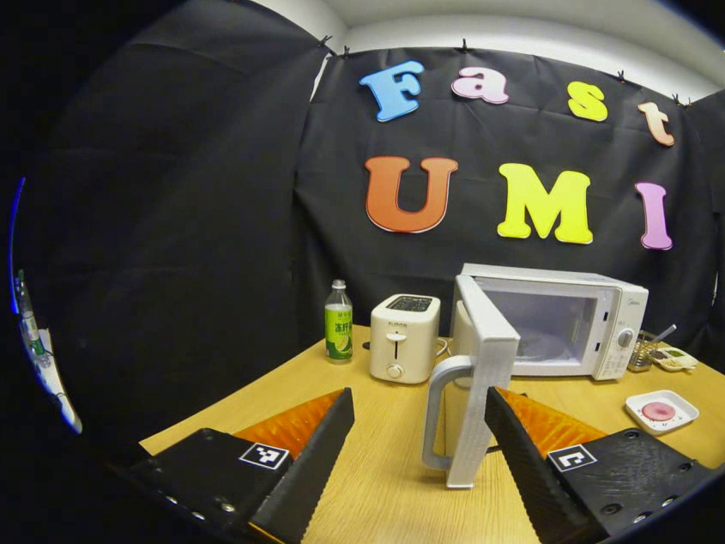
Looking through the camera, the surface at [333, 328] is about 56 cm away.
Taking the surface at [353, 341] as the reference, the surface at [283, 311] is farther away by 27 cm.
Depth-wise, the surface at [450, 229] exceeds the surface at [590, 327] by 44 cm.
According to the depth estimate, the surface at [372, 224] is 92 cm from the camera.
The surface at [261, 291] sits 90 cm from the camera.
